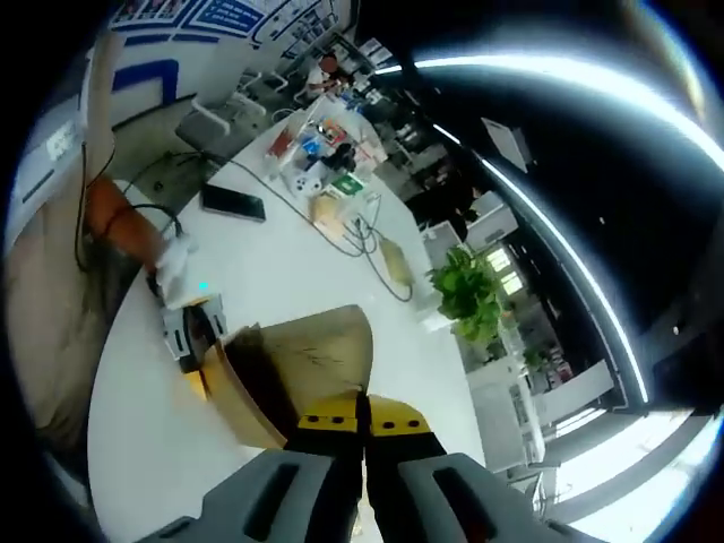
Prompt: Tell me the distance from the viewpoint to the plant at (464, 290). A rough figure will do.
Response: It's 769 millimetres away.

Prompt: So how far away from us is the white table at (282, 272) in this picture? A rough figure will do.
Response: Around 486 millimetres.

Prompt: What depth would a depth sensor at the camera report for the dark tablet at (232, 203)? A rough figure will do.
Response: Around 441 millimetres.

